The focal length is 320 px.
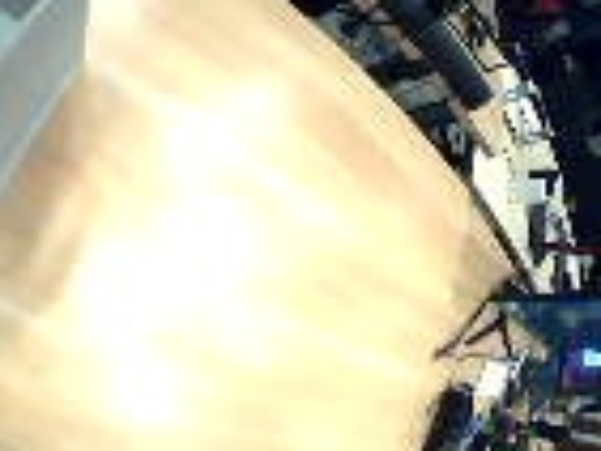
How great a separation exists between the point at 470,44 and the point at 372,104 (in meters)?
0.38

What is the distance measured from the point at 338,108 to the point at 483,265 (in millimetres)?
667

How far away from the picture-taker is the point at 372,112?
1.721ft

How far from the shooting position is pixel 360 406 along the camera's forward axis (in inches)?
20.09

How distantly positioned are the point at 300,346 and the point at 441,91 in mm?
512

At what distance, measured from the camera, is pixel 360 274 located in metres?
0.50

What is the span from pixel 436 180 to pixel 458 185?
91 mm

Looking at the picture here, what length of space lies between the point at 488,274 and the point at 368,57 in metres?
1.26

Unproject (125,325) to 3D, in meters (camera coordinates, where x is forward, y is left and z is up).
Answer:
(0.301, 0.179, -0.111)

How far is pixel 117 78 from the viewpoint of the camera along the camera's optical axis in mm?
287

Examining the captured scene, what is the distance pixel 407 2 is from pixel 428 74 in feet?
0.50

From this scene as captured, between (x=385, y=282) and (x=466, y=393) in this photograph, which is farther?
(x=466, y=393)

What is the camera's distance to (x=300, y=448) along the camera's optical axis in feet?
1.45

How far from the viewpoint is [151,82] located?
1.018ft

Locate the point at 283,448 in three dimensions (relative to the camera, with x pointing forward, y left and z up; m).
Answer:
(0.422, 0.011, -0.328)

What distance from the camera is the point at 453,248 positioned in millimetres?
670

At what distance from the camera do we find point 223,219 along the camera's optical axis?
1.202 ft

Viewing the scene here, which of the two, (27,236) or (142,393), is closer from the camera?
(27,236)

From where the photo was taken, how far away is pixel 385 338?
0.54m

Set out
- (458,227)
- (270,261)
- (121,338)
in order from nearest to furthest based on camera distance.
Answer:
(121,338)
(270,261)
(458,227)

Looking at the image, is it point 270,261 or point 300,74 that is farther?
point 300,74

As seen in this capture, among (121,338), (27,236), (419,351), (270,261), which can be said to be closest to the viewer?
(27,236)

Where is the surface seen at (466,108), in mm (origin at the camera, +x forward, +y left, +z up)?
(592, -342, 221)
